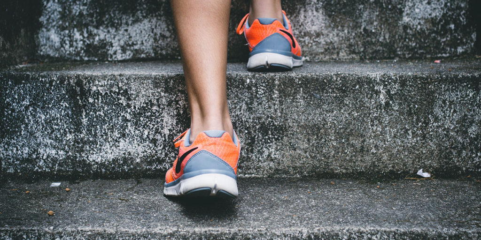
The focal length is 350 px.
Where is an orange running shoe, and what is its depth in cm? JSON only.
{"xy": [204, 165], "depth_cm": 49.8}
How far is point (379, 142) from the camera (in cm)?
63.7
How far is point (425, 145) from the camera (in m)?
0.635
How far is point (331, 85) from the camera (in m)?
0.633
